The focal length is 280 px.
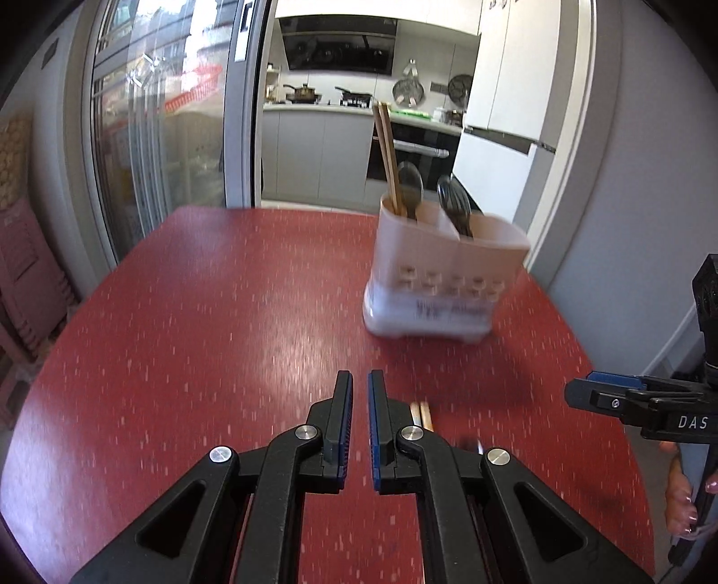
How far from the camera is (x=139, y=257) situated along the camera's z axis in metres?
0.41

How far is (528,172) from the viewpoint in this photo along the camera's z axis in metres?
0.51

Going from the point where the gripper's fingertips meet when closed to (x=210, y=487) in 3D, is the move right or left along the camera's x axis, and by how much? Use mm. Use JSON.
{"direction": "left", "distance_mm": 38}

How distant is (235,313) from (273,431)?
0.17 m

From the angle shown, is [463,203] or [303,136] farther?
[303,136]

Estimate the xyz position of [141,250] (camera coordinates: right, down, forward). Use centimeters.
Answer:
(-45.0, -11.5, 42.2)

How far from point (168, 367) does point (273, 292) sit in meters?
0.18

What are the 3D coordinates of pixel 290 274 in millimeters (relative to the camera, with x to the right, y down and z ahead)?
(-112, -51, 418)

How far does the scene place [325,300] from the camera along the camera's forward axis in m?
0.38

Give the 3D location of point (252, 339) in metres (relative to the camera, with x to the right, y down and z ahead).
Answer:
(-0.131, 0.038, 0.313)

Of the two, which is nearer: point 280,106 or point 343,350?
point 343,350

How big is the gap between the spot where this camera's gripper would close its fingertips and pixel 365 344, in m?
0.20

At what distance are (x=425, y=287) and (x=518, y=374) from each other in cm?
18.5

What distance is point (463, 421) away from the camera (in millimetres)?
265

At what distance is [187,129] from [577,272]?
1.05m

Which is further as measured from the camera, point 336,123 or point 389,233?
point 336,123

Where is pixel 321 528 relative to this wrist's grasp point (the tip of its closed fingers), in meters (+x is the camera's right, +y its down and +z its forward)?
(-0.033, 0.146, 0.041)

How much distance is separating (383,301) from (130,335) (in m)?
0.34

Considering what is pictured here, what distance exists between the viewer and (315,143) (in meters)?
1.72

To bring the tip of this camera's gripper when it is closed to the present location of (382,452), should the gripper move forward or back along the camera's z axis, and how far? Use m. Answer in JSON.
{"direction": "back", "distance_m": 0.056}

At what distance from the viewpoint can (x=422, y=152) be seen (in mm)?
1666

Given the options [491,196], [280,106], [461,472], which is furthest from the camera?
[280,106]

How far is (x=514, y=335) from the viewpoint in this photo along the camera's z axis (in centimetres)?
37.8

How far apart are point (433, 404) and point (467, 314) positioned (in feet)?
0.37

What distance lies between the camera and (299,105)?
153.6cm

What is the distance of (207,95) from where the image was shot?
0.46 metres

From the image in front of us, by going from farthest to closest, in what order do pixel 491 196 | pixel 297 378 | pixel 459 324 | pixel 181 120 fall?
pixel 491 196
pixel 181 120
pixel 459 324
pixel 297 378
